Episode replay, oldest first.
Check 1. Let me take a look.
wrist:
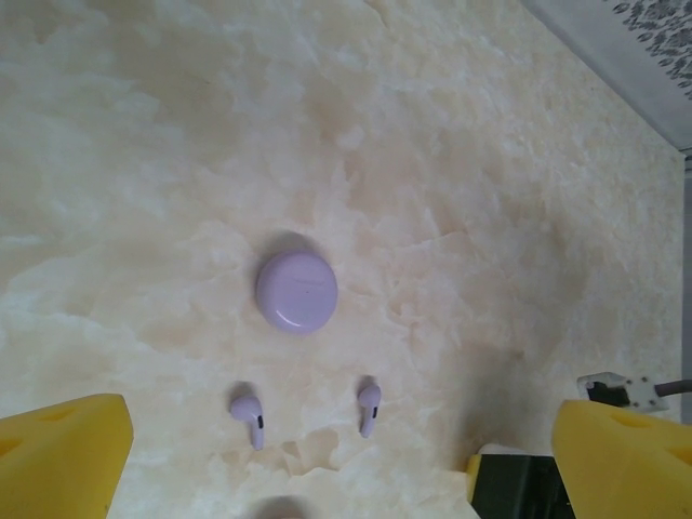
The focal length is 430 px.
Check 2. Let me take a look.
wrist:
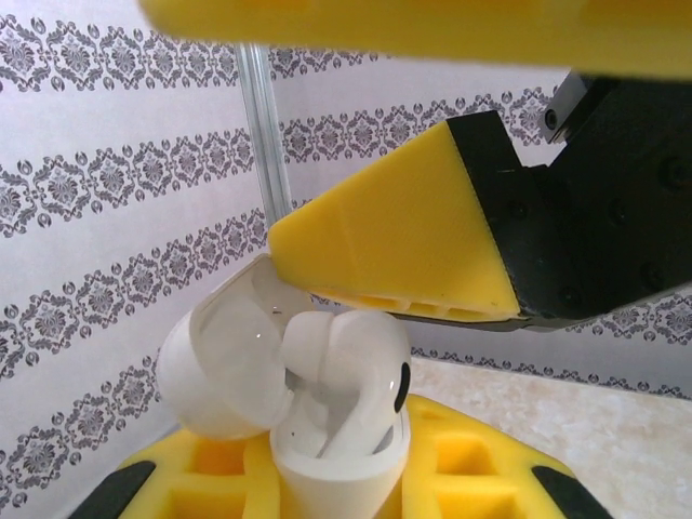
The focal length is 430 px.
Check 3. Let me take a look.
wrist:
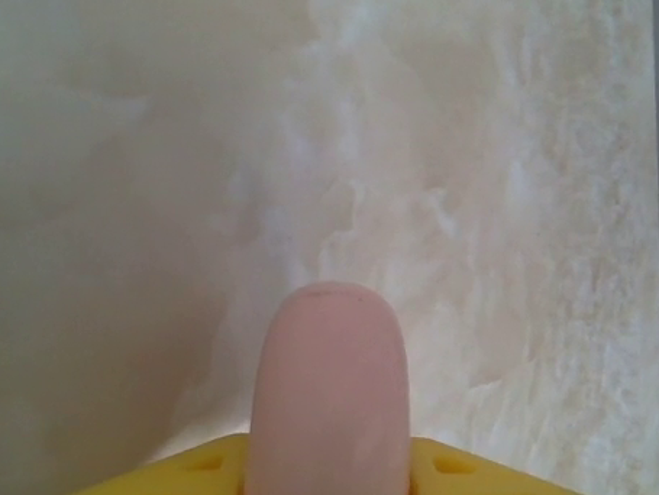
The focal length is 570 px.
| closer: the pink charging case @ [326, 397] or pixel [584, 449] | pink charging case @ [326, 397] |
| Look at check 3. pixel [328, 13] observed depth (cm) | 13 |
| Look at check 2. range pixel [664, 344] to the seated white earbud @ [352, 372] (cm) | 65 |
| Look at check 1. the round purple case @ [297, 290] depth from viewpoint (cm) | 24 |
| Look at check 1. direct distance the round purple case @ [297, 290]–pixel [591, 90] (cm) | 46 |
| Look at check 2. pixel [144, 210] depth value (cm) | 55 |
